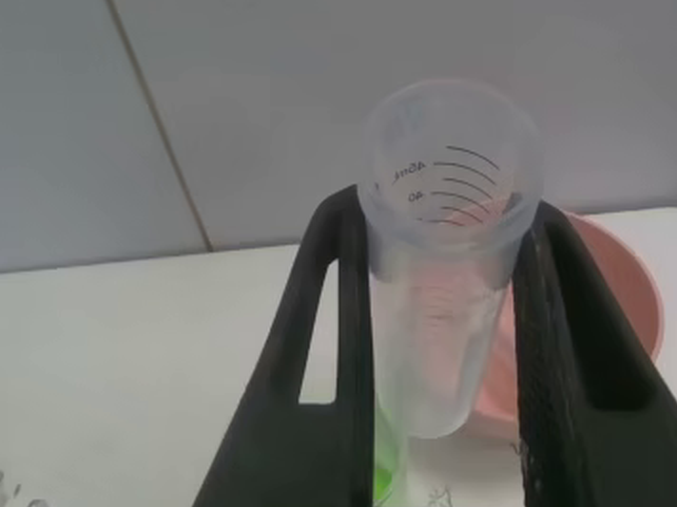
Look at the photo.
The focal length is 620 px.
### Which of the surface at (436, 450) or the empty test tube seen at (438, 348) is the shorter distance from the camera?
The empty test tube seen at (438, 348)

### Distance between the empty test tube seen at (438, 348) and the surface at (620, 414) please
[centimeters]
About 5.7 centimeters

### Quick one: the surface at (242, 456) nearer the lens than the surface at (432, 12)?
Yes

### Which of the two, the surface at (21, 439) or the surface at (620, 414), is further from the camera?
The surface at (21, 439)

